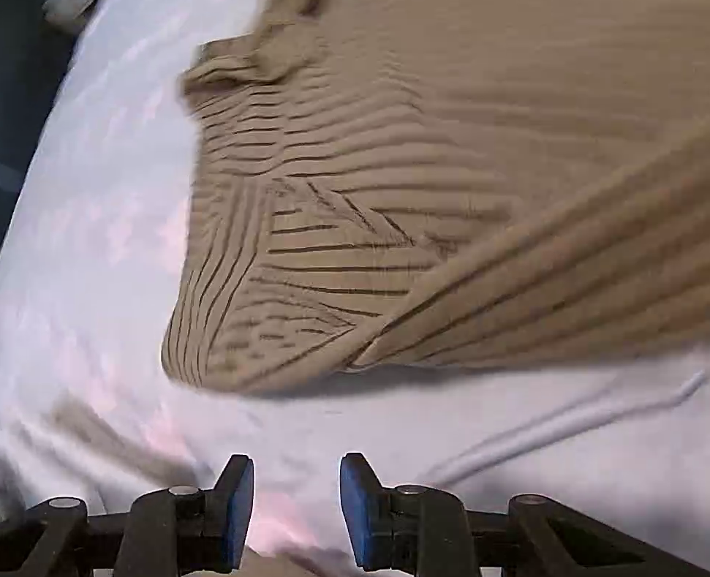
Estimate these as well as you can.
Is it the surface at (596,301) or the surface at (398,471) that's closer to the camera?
the surface at (596,301)

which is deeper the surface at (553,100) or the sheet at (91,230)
the sheet at (91,230)

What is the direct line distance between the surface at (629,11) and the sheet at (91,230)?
approximately 26.0 inches

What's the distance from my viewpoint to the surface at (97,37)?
approximately 44.7 inches

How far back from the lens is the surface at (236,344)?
approximately 12.4 inches

